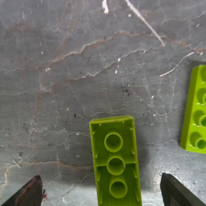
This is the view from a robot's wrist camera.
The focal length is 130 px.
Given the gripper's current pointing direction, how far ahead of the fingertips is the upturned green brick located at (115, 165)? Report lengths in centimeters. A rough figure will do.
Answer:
1
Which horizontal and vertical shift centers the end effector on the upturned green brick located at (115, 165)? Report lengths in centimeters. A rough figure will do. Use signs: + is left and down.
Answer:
[-1, -1]
